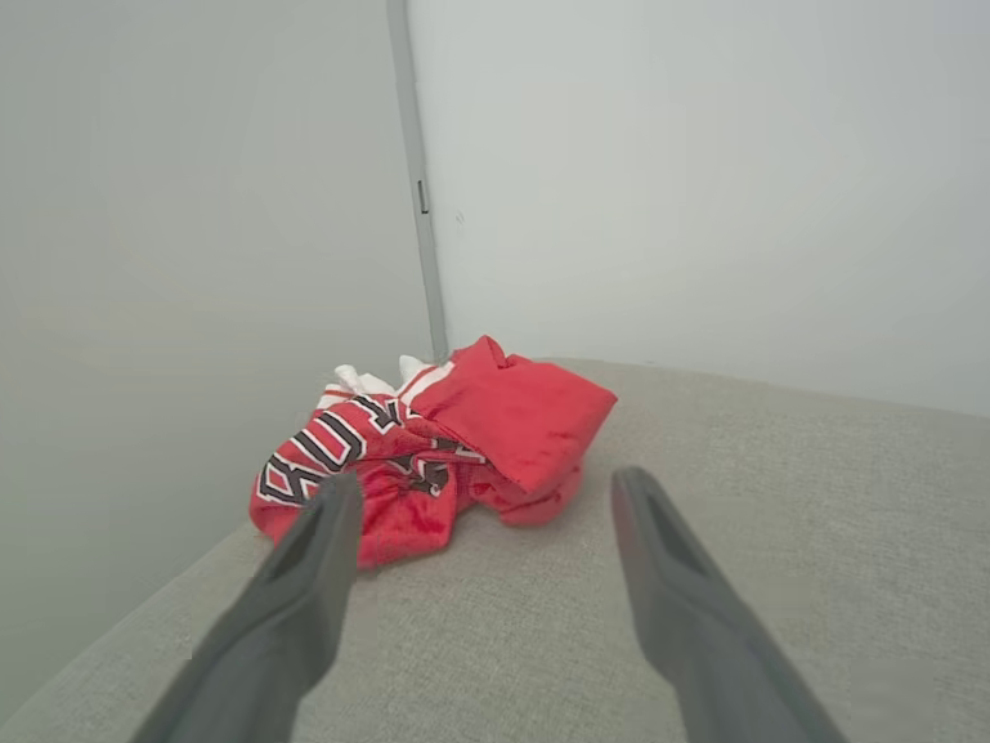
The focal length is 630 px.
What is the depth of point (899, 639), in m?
0.250
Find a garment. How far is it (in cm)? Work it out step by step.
Location: (431, 446)
Opposite edges: (252, 489), (608, 415)
Apparent size = √((608 − 252)² + (489 − 415)²) = 364 px
Actual size ≈ 19.6 cm
Depth = focal length × actual size ÷ apparent size = 630 × 19.6 ÷ 364 = 33.9 cm
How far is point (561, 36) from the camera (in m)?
0.609
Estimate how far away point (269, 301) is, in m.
0.602
